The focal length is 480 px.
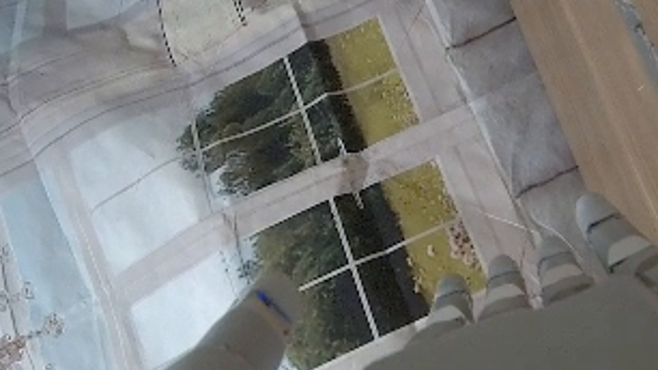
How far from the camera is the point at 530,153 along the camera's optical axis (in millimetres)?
494

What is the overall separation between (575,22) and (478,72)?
19.8 centimetres

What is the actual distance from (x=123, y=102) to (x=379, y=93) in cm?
32.3

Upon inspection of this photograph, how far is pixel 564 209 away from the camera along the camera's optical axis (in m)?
0.468

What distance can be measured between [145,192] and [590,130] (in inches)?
19.52

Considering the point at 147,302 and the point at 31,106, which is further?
the point at 31,106

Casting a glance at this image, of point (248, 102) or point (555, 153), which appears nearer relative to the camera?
point (555, 153)

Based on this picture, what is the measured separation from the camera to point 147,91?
2.183 feet

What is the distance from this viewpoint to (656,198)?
297 millimetres

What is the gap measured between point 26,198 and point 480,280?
22.61 inches

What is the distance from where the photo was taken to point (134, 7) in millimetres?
742

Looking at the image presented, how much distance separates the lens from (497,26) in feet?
1.800

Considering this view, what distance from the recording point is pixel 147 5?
0.734 metres

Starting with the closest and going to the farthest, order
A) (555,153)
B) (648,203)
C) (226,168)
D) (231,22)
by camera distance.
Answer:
1. (648,203)
2. (555,153)
3. (226,168)
4. (231,22)

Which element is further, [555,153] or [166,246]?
[166,246]

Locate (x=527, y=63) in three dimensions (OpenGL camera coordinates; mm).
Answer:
(231, 130, -522)

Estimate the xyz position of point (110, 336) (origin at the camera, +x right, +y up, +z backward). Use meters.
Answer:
(-0.247, -0.165, -0.630)

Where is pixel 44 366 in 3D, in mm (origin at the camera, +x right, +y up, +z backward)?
(-331, -202, -658)

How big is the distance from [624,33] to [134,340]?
23.23 inches

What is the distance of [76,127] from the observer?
67.3 centimetres

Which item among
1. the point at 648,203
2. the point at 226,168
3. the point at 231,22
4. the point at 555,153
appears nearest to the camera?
the point at 648,203

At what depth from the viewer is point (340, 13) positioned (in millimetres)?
623

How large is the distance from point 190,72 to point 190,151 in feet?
0.374
